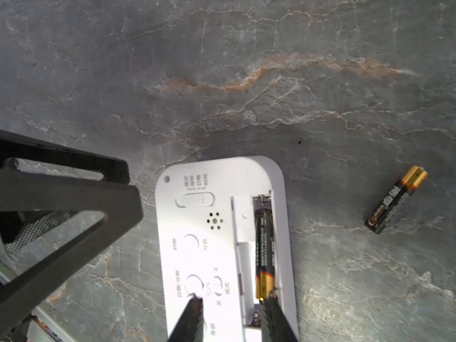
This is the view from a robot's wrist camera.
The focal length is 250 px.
the battery at column 414, row 177 position wrt fingertips	right: 4.1 inches, up: 0.8 inches, forward: 2.6 inches
